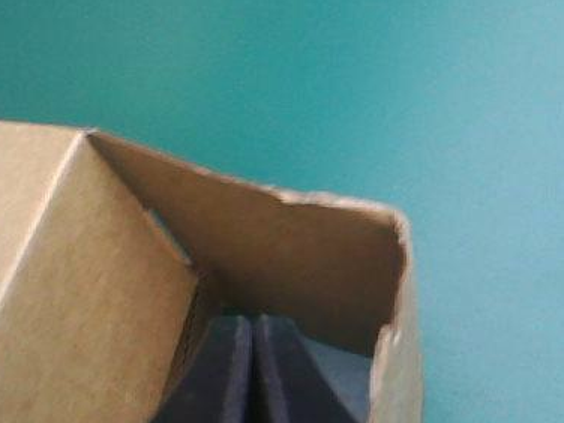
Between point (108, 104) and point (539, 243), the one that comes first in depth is point (539, 243).
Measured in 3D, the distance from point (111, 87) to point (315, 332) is 19.8 centimeters.
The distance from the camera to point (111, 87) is 44.2 centimeters.
